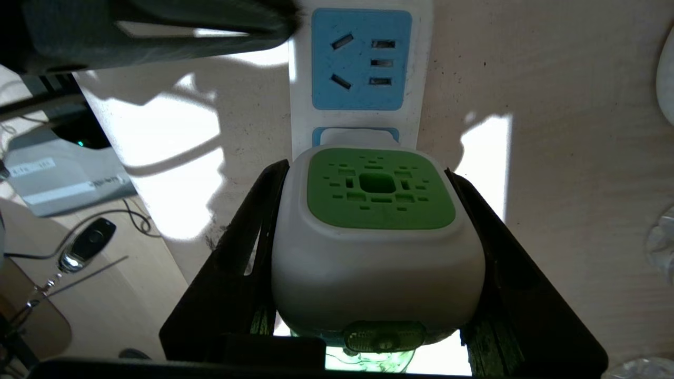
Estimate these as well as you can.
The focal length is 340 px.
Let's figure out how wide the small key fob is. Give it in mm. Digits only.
26
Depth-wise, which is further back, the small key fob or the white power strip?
small key fob
